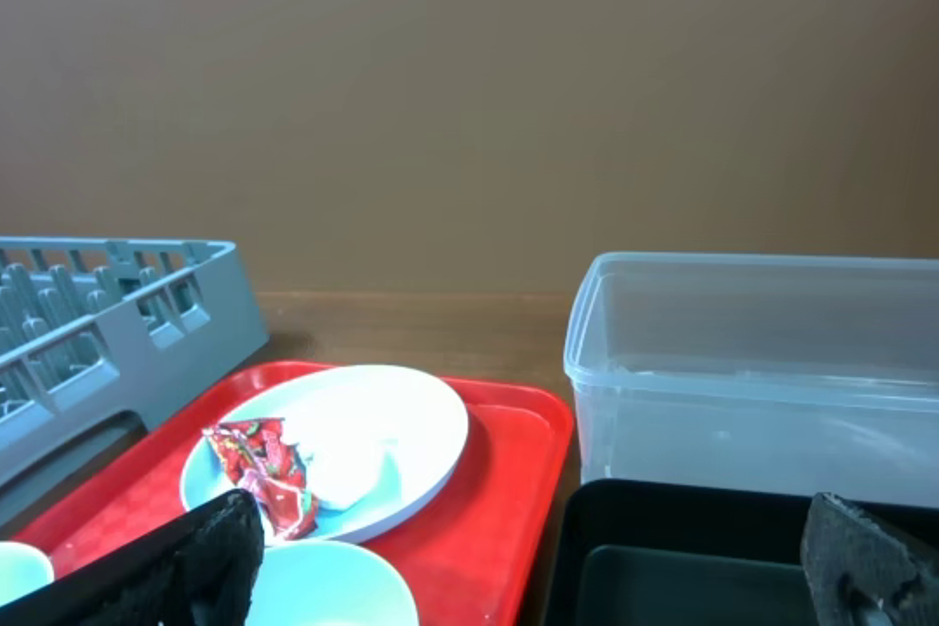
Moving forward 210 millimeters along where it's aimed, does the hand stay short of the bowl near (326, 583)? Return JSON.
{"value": false}
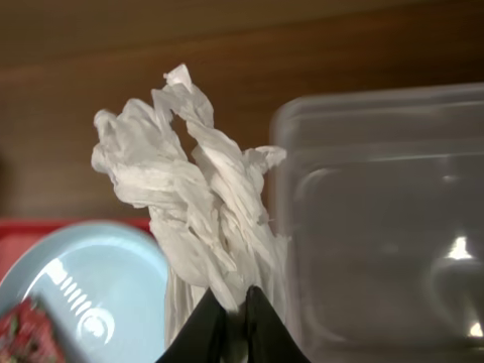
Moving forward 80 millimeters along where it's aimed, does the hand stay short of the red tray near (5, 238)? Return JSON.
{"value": true}
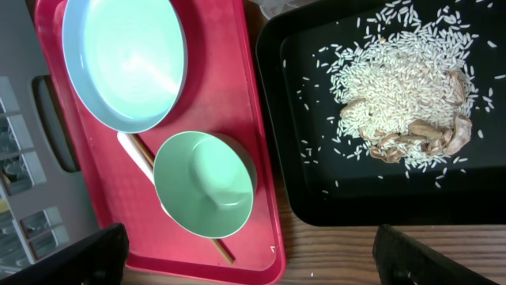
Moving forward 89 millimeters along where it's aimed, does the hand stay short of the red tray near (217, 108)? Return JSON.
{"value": true}
